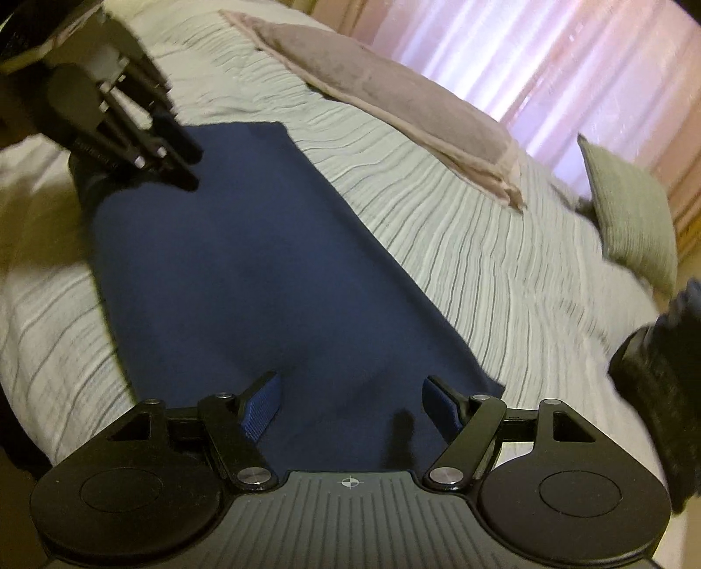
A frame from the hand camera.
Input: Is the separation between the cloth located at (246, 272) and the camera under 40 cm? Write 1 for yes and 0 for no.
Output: 1
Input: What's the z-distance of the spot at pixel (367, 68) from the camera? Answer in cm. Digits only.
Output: 51
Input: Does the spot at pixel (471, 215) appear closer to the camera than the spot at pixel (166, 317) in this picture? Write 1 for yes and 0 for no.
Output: 0
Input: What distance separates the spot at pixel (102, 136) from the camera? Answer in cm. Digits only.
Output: 12
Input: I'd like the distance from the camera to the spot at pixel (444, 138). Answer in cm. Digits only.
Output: 48
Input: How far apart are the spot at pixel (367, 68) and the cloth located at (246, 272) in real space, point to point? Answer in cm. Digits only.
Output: 54
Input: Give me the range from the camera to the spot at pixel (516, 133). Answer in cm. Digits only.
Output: 105
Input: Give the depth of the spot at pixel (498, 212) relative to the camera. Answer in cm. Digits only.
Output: 45
